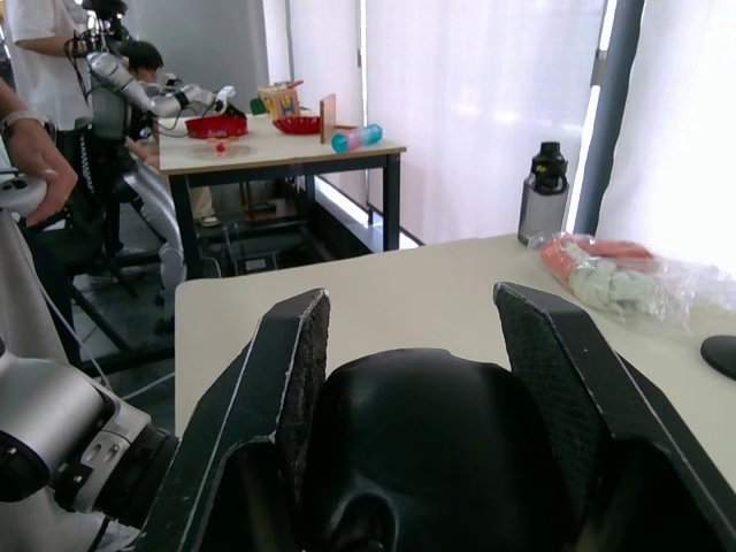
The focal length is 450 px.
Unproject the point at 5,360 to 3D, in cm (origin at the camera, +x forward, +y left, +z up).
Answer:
(30.7, 25.2, -6.1)

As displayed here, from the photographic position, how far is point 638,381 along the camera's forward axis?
0.062 meters

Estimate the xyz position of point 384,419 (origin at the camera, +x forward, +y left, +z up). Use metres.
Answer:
(0.071, -0.003, -0.023)

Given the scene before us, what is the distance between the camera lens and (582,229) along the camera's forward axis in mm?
1087

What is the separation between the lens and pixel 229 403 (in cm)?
6.2

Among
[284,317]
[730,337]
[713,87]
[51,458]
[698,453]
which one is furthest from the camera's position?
[713,87]

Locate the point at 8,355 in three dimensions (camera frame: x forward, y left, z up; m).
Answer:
(0.313, 0.254, -0.058)

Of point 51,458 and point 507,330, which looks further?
point 51,458

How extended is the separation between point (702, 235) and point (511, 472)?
101.5 cm

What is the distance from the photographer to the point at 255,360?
69 millimetres

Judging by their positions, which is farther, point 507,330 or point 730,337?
point 730,337

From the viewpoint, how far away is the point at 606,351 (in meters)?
0.066

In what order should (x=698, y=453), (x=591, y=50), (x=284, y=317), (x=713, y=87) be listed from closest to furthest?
(x=698, y=453) → (x=284, y=317) → (x=713, y=87) → (x=591, y=50)

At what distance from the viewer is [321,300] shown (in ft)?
0.301

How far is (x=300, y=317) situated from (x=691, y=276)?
0.745 m

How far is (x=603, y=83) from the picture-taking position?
97.8cm

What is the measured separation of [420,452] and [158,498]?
0.116ft

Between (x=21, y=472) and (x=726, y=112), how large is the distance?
1088 millimetres

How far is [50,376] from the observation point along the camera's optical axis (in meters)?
0.306

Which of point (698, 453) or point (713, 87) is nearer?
point (698, 453)

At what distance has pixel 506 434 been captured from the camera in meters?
0.071

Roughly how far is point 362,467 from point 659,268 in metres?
0.775

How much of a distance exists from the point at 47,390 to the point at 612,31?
44.54 inches
